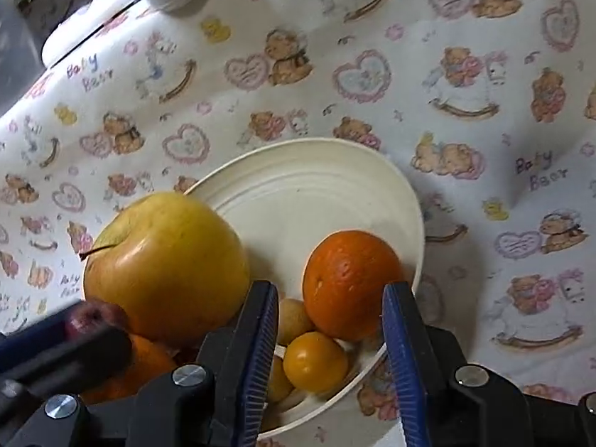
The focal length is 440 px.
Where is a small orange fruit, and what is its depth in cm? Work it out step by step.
Location: (349, 270)
Edges: (324, 333), (372, 234)
Apparent size = √((372 - 324)² + (333 - 234)²) = 110 px
True size ≈ 4.8 cm
Distance from the camera = focal length · true size / apparent size = 440 · 4.8 / 110 = 19.2 cm
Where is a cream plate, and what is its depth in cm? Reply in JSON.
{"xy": [293, 192], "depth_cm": 28.1}
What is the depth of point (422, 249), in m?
0.191
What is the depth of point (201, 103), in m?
0.276
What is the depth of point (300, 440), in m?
0.174
